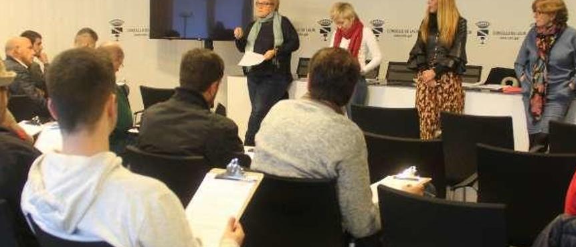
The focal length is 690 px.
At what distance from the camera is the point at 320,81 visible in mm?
2574

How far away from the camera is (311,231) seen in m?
2.48

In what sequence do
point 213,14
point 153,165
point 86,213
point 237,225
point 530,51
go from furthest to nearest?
point 213,14 → point 530,51 → point 153,165 → point 237,225 → point 86,213

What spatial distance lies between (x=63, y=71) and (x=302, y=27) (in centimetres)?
674

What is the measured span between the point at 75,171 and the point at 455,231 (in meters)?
1.14

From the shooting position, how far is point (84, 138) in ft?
5.62

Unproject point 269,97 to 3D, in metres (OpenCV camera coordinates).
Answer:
(-0.17, -0.25, 6.67)

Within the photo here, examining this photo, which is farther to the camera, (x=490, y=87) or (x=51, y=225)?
(x=490, y=87)

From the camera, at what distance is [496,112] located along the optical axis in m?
5.46

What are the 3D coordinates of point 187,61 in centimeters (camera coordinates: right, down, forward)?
(-46, -28, 316)

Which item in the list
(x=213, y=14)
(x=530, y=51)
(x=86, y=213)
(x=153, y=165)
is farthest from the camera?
(x=213, y=14)

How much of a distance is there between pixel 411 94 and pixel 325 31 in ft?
8.55

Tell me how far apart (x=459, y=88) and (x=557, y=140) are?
1.62m

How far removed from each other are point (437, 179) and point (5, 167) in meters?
2.11

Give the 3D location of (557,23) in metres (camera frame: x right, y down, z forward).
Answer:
(1.84, -0.68, 4.76)

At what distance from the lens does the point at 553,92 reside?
16.0 ft

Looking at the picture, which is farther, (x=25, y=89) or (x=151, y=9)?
(x=151, y=9)

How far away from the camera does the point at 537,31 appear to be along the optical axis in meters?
4.89

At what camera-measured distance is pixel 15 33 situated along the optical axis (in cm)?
892

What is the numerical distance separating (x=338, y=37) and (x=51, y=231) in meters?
4.79

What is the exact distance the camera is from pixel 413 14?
783cm

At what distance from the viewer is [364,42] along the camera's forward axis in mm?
6192

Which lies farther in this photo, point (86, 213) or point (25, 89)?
point (25, 89)
